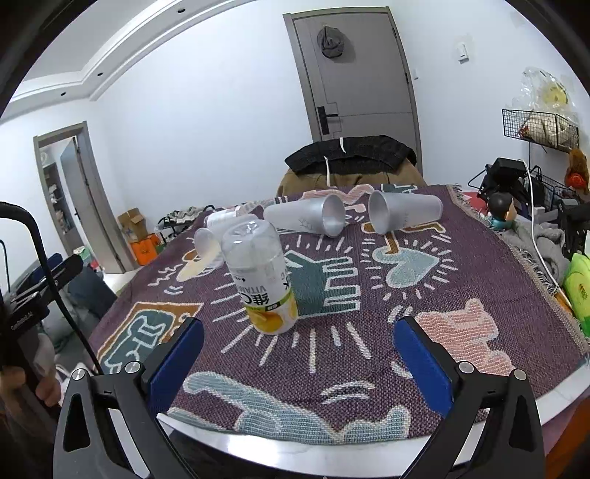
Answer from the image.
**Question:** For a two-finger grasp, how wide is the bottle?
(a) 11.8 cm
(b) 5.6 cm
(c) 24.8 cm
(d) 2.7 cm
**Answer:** b

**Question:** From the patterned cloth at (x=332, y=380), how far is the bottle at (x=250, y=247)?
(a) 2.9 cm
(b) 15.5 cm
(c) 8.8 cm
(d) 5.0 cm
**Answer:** b

